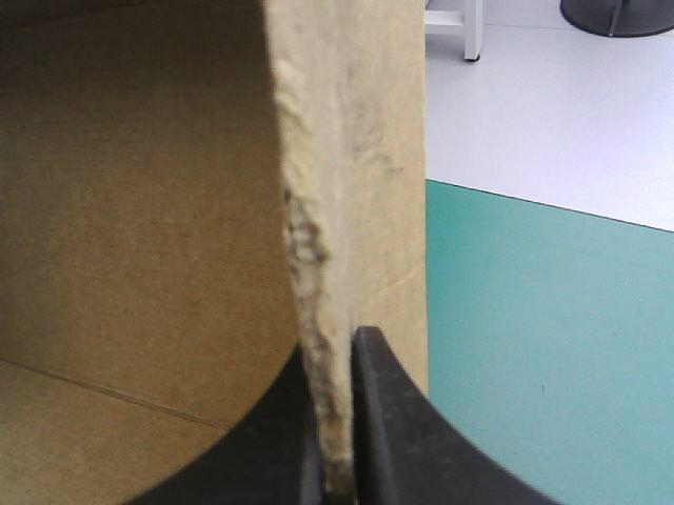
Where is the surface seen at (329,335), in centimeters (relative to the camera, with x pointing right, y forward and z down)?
(-0.1, 9.0, 1.9)

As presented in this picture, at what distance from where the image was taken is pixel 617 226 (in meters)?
0.579

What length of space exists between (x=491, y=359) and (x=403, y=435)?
46.4 cm

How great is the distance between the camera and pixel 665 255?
0.545m

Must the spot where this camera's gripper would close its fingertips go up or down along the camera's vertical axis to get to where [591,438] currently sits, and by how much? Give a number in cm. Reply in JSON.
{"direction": "down", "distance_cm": 14.7}

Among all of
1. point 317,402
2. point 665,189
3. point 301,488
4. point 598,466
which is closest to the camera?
point 301,488

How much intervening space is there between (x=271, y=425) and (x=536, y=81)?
200.6 centimetres

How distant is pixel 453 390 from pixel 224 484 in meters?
0.468

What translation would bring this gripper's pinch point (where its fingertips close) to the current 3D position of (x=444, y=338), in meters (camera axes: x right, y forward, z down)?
(0.109, 0.408, 0.080)

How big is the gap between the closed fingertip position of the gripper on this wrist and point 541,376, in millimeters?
425

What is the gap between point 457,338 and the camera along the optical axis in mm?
528

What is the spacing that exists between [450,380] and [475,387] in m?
0.024

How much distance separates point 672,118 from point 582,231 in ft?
4.384

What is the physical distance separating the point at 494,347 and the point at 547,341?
5.0 cm

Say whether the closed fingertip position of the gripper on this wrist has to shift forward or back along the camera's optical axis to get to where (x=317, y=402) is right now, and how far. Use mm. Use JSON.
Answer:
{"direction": "back", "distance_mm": 35}

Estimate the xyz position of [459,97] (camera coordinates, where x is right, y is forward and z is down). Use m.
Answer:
(0.452, 1.907, -0.479)

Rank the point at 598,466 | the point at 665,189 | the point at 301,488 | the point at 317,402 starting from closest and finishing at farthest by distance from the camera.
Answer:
1. the point at 301,488
2. the point at 317,402
3. the point at 598,466
4. the point at 665,189

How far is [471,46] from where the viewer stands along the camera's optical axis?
2.004 metres

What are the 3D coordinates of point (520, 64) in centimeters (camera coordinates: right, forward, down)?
(68.5, 194.2, -60.7)

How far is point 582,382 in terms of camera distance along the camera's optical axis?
18.80 inches

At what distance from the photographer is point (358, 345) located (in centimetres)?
10.7

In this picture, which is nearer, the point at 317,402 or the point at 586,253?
the point at 317,402

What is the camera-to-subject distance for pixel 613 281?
0.536m

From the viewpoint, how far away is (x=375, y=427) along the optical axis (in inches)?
3.12

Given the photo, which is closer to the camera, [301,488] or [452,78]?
[301,488]

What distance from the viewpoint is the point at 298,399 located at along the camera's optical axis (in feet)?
0.282
